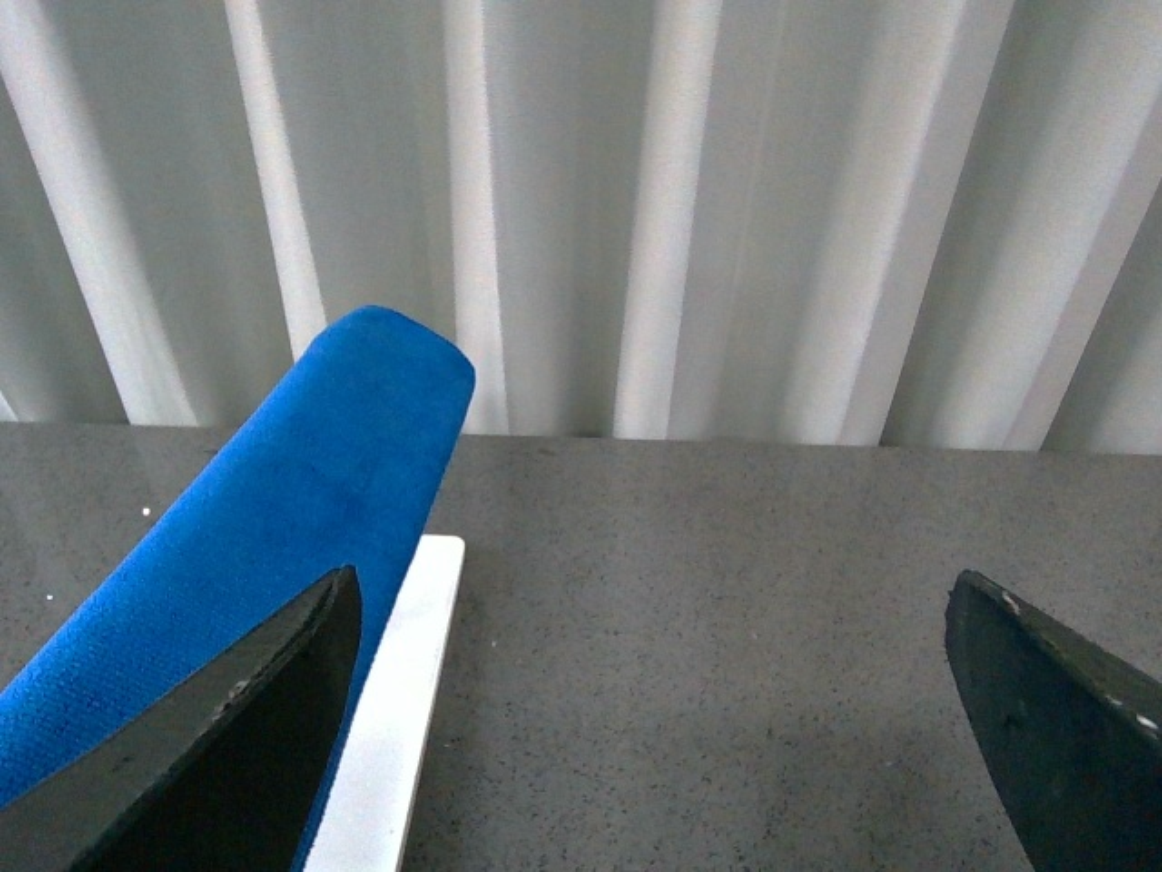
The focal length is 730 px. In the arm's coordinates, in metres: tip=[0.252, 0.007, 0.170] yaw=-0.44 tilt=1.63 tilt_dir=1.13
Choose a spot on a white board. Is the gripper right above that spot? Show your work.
White board: pixel (409, 707)
Where the gripper would land: below the image
Error right in the image: about -0.095 m
Error up in the image: about 0.211 m
Image right, in the arm's axes = (cos(yaw), sin(yaw)) = (cos(-0.44), sin(-0.44)) = (0.905, -0.426)
Image up, in the arm's axes = (-sin(yaw), cos(yaw)) = (0.426, 0.905)
Move = error right * image right + error up * image up = -0.095 * (0.905, -0.426) + 0.211 * (0.426, 0.905) = (0.004, 0.231) m
New position = tip + move = (0.252, 0.007) + (0.004, 0.231) = (0.256, 0.238) m
Distance to move = sqrt(0.004^2 + 0.231^2) = 0.231 m
Lined up (within 0.02 m)? 0.231 >= 0.02, so no
